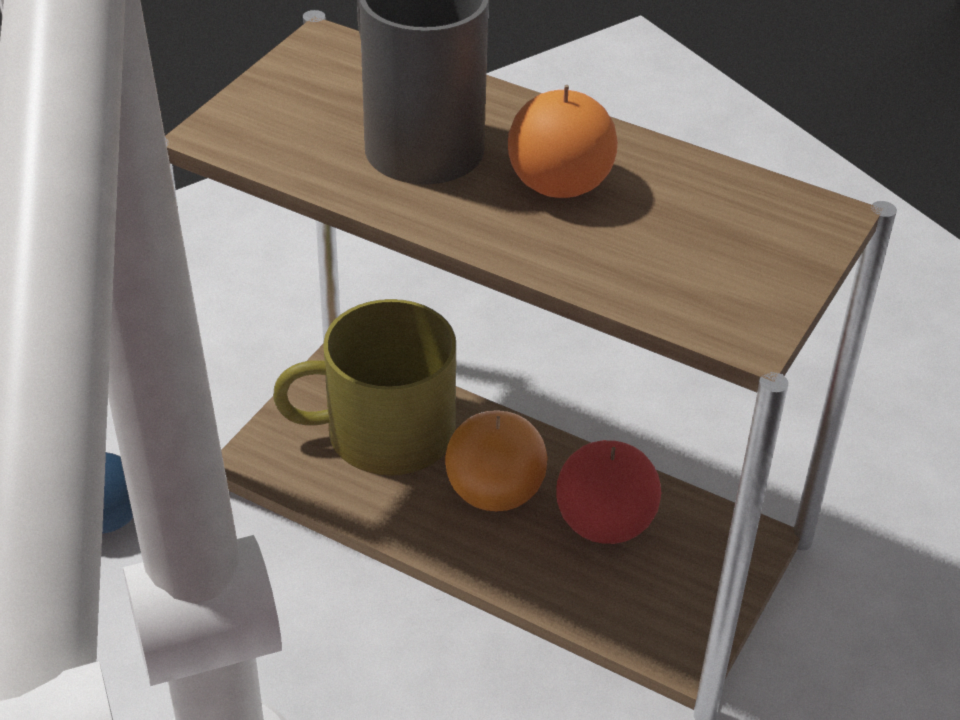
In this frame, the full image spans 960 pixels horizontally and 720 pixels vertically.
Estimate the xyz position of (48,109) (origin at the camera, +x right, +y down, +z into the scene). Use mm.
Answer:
(-163, -94, 603)

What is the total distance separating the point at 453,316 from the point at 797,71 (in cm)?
214.5

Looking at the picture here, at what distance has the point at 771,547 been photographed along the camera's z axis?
107.5 centimetres

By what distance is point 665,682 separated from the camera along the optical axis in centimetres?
99.4

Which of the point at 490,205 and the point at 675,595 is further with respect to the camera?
the point at 675,595

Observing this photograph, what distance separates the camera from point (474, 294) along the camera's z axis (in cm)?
127.3

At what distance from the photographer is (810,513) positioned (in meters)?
1.06

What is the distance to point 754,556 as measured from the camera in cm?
106.9

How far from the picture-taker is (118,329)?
73.6 centimetres

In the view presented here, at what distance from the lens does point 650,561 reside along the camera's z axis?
3.491 ft

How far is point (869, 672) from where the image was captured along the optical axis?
101.7 cm

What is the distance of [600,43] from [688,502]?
598 mm

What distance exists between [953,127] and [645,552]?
224.9cm

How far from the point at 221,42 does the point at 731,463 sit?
2.33 metres

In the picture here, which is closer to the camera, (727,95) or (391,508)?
(391,508)

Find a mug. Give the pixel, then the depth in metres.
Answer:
[383, 413], 1.073 metres

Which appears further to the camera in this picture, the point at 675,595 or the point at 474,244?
the point at 675,595

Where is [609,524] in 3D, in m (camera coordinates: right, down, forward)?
(0.084, 0.107, 1.037)
